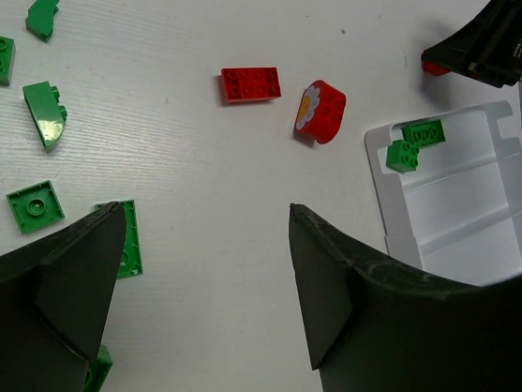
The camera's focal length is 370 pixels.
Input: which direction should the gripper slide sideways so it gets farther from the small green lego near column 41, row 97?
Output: right
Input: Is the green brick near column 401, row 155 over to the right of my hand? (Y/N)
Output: Y
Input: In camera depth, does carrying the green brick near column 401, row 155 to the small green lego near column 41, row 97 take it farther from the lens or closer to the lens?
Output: closer
